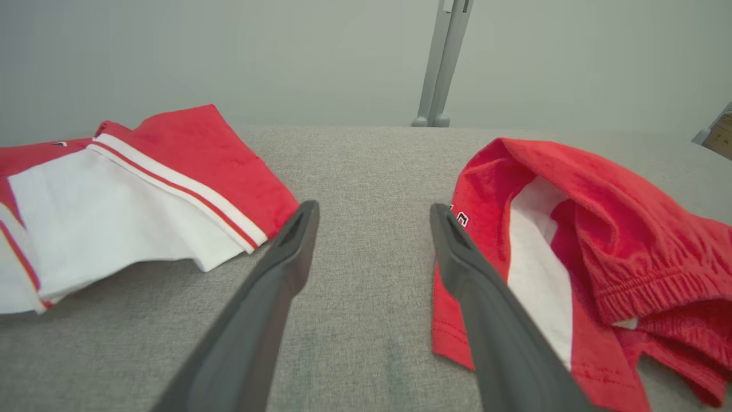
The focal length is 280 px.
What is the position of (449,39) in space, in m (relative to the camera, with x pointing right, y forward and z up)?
(0.168, 0.563, 0.369)

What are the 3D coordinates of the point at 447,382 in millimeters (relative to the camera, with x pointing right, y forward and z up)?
(41, 141, -85)

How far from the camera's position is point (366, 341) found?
5.96 inches

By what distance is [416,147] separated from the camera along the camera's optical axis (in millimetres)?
303

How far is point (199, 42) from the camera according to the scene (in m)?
0.439

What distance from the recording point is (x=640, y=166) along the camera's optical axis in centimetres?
31.9

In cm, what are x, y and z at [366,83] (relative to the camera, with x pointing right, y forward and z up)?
(-0.3, 57.4, 28.0)

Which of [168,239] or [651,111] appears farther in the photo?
[651,111]

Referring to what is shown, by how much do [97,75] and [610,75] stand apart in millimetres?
1102

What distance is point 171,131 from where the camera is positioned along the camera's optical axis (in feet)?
0.696

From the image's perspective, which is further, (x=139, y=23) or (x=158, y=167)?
(x=139, y=23)

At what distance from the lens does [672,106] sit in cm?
78.7

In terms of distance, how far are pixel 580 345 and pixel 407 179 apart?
172 millimetres

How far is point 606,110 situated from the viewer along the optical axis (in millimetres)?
757

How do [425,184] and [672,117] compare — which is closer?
[425,184]

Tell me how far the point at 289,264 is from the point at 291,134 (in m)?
0.257

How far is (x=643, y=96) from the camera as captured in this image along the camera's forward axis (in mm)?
743

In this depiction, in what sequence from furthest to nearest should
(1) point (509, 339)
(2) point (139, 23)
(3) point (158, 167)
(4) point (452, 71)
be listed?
(4) point (452, 71), (2) point (139, 23), (3) point (158, 167), (1) point (509, 339)

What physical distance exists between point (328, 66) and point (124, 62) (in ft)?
1.100

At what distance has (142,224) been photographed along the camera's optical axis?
149 millimetres

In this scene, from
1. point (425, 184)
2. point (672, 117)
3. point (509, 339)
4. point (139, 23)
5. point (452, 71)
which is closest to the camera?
point (509, 339)

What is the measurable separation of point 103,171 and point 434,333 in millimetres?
224

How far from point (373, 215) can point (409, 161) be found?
0.093 m
